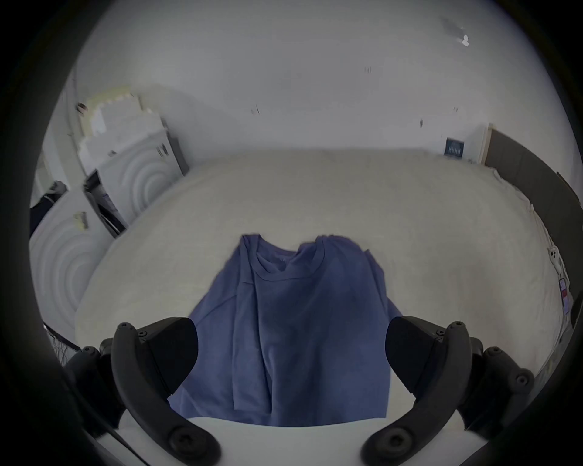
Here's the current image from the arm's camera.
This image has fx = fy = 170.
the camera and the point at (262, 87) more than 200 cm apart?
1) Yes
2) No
2) No
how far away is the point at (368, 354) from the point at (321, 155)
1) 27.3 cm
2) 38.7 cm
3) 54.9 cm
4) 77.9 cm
4) 77.9 cm
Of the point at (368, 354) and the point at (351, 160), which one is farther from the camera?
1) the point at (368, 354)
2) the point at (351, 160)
2) the point at (351, 160)
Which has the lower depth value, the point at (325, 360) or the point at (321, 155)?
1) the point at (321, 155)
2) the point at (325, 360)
2) the point at (325, 360)
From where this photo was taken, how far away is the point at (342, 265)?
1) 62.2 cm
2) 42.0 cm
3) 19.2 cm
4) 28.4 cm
4) 28.4 cm
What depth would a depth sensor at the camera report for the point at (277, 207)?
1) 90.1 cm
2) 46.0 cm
2) 46.0 cm
